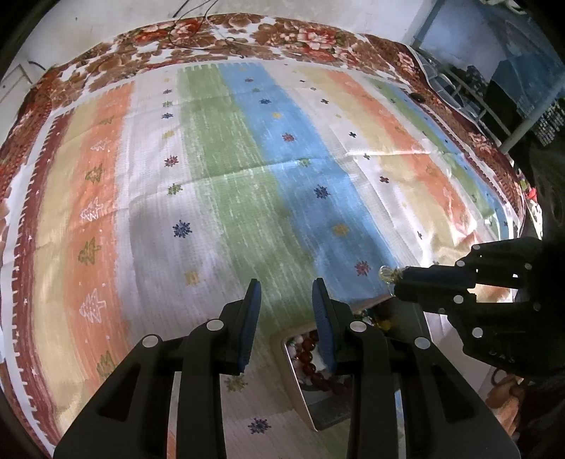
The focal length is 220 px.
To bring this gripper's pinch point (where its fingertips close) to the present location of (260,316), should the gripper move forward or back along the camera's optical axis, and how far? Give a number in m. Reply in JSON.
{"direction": "forward", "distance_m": 0.082}

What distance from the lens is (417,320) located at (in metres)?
0.180

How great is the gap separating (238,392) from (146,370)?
0.528ft

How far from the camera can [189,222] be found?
0.778 ft

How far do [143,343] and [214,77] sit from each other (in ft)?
1.753

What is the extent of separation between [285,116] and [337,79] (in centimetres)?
32.9

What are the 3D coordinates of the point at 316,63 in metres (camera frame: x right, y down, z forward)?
(0.099, -0.562, 0.553)

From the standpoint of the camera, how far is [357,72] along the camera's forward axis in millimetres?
611

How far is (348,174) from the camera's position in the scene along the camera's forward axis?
329 mm

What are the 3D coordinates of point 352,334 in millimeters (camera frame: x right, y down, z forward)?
(25, 38, 73)

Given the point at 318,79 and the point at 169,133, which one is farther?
the point at 318,79

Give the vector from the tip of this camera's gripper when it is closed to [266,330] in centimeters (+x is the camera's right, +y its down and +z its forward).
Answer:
(-2.0, 6.5, 7.7)

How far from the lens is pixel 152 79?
35.3 cm

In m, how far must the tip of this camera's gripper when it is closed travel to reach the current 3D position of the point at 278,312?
0.102

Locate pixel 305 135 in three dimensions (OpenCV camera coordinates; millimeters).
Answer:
(34, -170, 349)

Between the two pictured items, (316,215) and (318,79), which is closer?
(316,215)

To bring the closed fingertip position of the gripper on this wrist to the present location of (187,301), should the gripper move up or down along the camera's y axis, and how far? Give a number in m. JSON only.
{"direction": "down", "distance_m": 0.035}

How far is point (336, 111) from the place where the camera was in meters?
0.415

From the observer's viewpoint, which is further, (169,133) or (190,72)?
(190,72)

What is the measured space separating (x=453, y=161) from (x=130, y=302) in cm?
79.4

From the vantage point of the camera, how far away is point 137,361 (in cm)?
5.2

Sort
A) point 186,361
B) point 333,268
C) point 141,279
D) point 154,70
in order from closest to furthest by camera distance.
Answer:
point 186,361 < point 141,279 < point 333,268 < point 154,70

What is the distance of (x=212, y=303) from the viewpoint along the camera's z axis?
206mm

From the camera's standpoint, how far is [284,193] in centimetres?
28.6

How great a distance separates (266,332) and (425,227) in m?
0.308

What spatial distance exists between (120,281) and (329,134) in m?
0.396

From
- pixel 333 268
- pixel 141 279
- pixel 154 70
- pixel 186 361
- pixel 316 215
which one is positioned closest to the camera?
pixel 186 361
